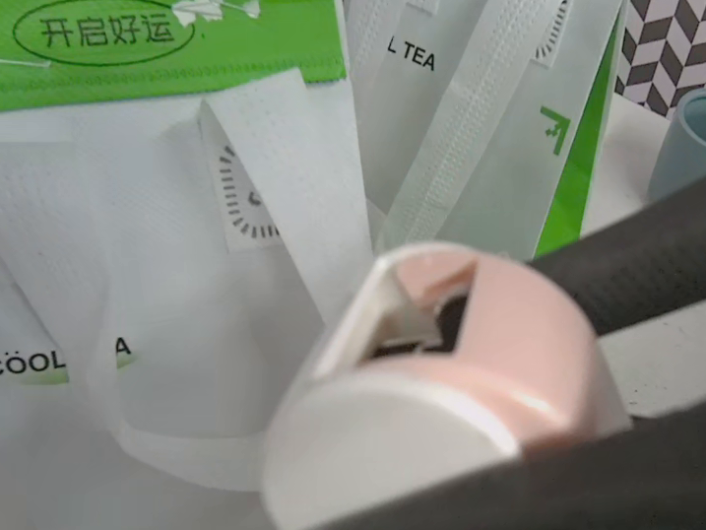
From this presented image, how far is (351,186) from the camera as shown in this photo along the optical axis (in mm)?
198

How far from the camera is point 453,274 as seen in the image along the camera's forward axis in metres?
0.08

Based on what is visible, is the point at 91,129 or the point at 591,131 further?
the point at 591,131

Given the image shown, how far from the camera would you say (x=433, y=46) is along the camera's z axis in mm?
294

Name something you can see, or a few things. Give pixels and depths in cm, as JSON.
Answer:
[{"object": "small pink-and-white stapler", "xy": [481, 354], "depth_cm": 6.3}]

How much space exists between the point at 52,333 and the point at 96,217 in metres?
0.03

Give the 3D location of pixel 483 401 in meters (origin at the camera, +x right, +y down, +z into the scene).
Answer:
(0.012, 0.012, 0.059)

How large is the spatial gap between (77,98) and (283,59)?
0.05m

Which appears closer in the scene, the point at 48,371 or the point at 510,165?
the point at 48,371

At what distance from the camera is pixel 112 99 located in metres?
0.18

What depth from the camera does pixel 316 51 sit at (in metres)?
0.19

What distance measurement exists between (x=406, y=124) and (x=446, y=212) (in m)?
0.04

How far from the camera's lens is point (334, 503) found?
0.07m

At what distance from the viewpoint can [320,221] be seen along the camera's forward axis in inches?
7.67

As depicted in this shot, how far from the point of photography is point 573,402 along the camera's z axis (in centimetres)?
6.1

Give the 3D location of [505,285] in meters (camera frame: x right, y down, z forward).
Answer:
(0.018, 0.002, 0.074)

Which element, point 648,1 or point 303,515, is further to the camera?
point 648,1

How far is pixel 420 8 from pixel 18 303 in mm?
187
